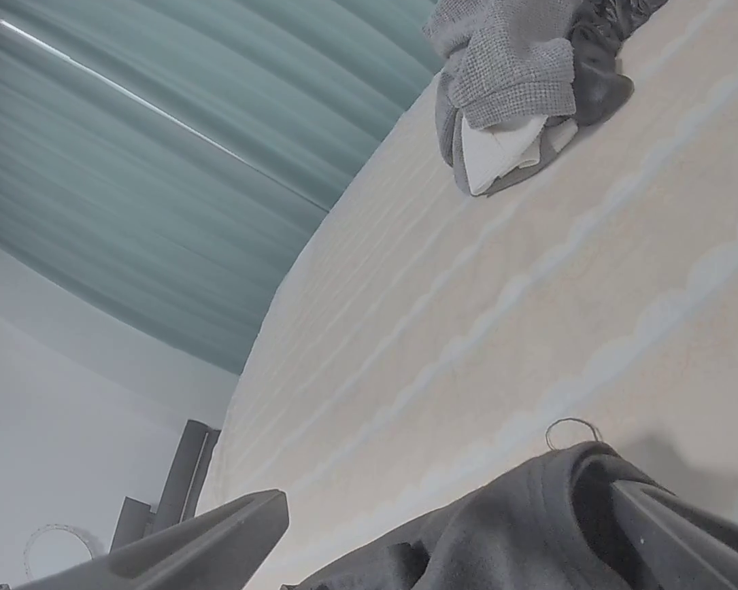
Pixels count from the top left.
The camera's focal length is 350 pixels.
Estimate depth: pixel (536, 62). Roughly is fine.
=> 184 mm
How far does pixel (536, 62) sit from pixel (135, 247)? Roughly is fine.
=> 2327 mm
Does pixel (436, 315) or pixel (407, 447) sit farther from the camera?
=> pixel (436, 315)
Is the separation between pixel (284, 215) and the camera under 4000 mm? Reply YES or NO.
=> YES
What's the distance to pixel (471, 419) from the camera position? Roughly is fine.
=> 178 mm
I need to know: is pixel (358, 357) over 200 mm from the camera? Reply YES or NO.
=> YES
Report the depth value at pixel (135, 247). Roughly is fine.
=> 1959 mm
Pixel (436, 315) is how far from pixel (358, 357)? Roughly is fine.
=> 129 mm
